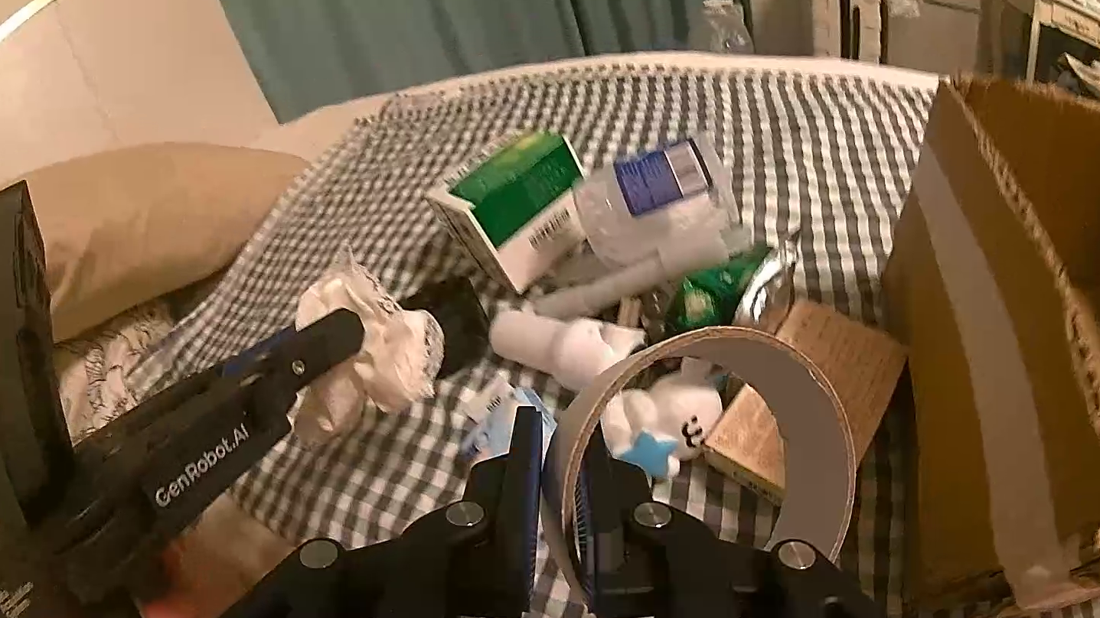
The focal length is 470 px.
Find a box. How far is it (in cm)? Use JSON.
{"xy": [507, 202], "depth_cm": 30.2}
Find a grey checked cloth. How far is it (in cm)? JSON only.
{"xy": [821, 154], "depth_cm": 35.7}
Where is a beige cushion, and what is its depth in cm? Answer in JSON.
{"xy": [204, 202], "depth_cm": 44.1}
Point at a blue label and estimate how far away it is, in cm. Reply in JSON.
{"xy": [660, 178], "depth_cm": 24.9}
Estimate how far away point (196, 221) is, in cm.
42.8
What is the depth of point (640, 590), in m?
0.063
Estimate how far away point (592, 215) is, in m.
0.265
